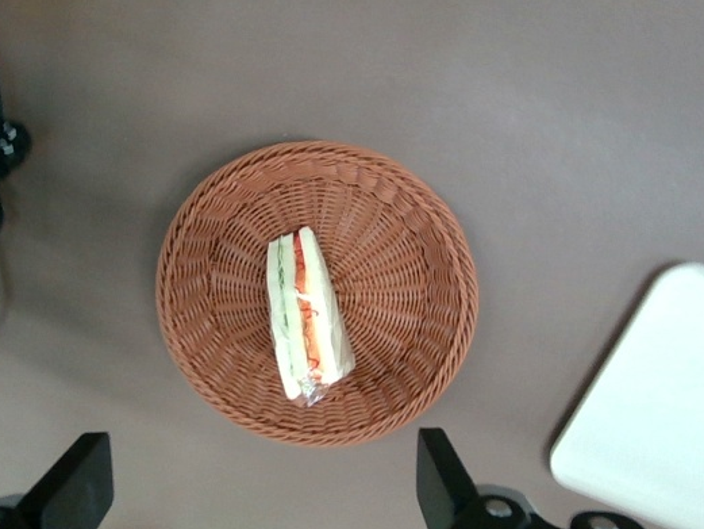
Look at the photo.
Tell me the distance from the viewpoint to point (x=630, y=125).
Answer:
48.4 centimeters
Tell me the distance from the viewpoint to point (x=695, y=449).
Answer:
56.8 centimeters
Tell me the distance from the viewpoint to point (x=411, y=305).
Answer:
52.3 centimeters
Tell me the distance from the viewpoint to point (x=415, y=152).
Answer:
49.4 centimeters
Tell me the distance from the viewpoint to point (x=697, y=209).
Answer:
50.2 centimeters
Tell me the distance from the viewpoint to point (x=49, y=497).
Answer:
10.8 centimeters
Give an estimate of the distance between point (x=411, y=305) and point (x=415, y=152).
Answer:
14.8 centimeters
